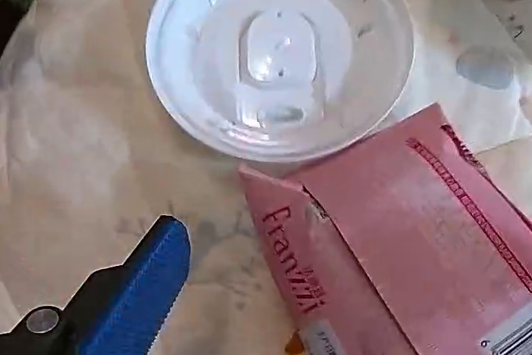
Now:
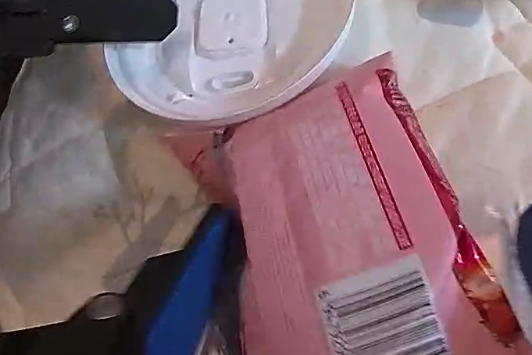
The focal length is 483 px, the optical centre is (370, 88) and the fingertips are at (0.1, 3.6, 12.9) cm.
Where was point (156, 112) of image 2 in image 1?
[197, 137]
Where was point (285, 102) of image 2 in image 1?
[348, 147]
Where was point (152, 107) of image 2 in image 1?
[194, 130]
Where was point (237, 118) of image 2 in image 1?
[297, 157]
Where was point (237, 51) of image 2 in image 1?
[285, 83]
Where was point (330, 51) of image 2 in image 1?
[394, 103]
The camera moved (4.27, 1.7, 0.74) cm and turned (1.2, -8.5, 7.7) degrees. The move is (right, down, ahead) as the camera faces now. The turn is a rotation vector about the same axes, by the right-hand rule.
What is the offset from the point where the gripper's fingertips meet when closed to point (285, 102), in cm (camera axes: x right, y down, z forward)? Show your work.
Match in image 1: (348, 147)
Lens distortion: small
Without the rotation = (348, 147) rotated by (-1.2, 8.5, -7.7) degrees = (429, 155)
Parallax in x = 429 - 285 = 144 px
Pixels from centre = 429 - 370 = 59 px
Depth = (focal length · move right - pixels from centre · move ahead) / parallax = (483 · 4.27 - 59 · 0.74) / 144 = (2062.41 - 43.66) / 144 = 2018.75 / 144 = 14.0 cm
Right of the camera = (x - centre x) · depth / focal length = (285 - 370) · 14.0 / 483 = -2.5 cm
Down from the camera = (y - centre y) · depth / focal length = (102 - 88) · 14.0 / 483 = 0.4 cm
From the fingertips = (right, down, depth) - fingertips = (-2.5, 0.4, 14.0) - (0.1, 3.6, 12.9) = (-2.6, -3.2, 1.1) cm
Would closing now pinch that exact spot? no
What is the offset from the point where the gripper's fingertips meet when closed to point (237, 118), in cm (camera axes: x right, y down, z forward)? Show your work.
Match in image 1: (297, 157)
Lens distortion: small
Without the rotation = (297, 157) rotated by (-1.2, 8.5, -7.7) degrees = (379, 171)
Parallax in x = 379 - 237 = 142 px
Pixels from centre = 379 - 370 = 9 px
Depth = (focal length · move right - pixels from centre · move ahead) / parallax = (483 · 4.27 - 9 · 0.74) / 142 = (2062.41 - 6.66) / 142 = 2055.75 / 142 = 14.5 cm
Right of the camera = (x - centre x) · depth / focal length = (237 - 370) · 14.5 / 483 = -4.0 cm
Down from the camera = (y - centre y) · depth / focal length = (118 - 88) · 14.5 / 483 = 0.9 cm
From the fingertips = (right, down, depth) - fingertips = (-4.0, 0.9, 14.5) - (0.1, 3.6, 12.9) = (-4.1, -2.7, 1.6) cm
Would closing now pinch that exact spot? no
